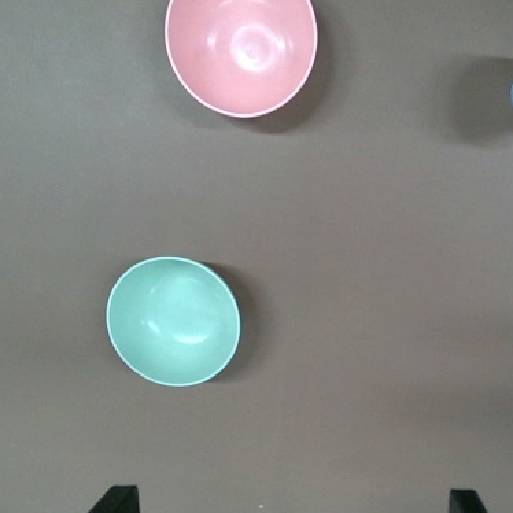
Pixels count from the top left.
Operator: Set the gripper width for the green bowl located at [173, 313]: how wide is it, in cm?
Robot: Roughly 13.2 cm
Operator: Report the depth value at the green bowl located at [173, 313]. In cm, please.
Robot: Roughly 57.5 cm
Operator: What's the camera's distance to the pink bowl located at [240, 32], in cm?
Robot: Roughly 49.7 cm
